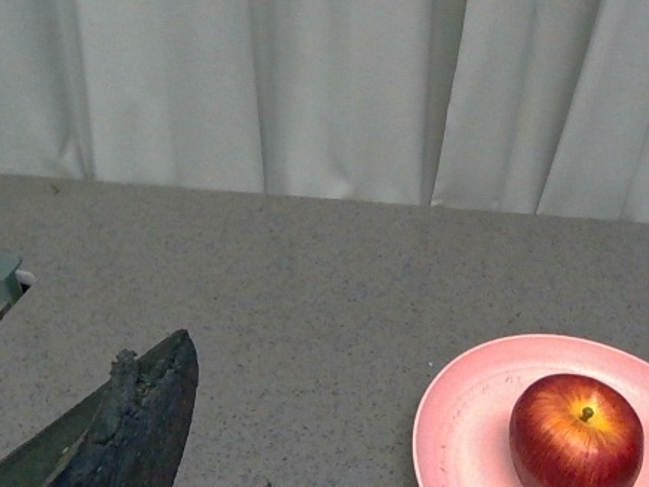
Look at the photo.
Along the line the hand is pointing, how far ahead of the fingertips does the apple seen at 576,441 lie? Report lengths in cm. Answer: 16.2cm
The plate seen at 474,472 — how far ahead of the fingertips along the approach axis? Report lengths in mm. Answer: 191mm
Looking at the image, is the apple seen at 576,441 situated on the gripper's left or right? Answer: right
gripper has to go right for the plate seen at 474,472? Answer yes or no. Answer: yes
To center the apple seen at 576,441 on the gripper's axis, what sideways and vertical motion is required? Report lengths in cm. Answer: right by 10.3cm / down by 20.5cm
